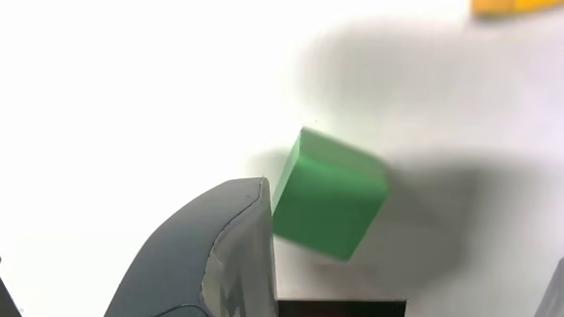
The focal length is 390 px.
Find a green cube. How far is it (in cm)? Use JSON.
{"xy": [329, 193], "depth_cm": 15.8}
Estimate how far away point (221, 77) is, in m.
0.180
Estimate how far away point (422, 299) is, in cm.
23.0
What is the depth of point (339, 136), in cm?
18.7
